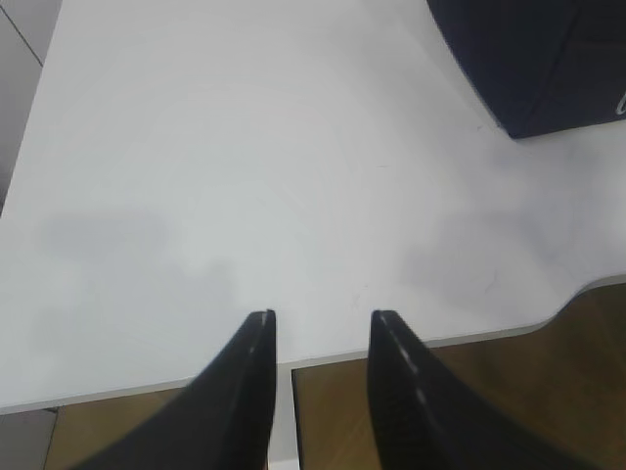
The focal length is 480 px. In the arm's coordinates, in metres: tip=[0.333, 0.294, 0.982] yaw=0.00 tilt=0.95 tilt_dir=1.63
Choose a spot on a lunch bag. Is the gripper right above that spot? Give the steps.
Lunch bag: at (533, 59)
Where the gripper would land: (340, 453)
Offset right in the picture: about 0.124 m
Offset up in the picture: about 0.212 m
Picture right, in the arm's axes = (cos(yaw), sin(yaw)) = (cos(0.00), sin(0.00)) = (1.000, 0.000)
Picture up, in the arm's axes = (-sin(yaw), cos(yaw)) = (0.000, 1.000)
Move = offset right * picture right + offset up * picture up = 0.124 * (1.000, 0.000) + 0.212 * (0.000, 1.000) = (0.124, 0.212) m
Goal = tip + move = (0.333, 0.294) + (0.124, 0.212) = (0.457, 0.506) m
Distance to move = sqrt(0.124^2 + 0.212^2) = 0.246 m
Lined up (within 0.02 m)? 0.246 >= 0.02, so no
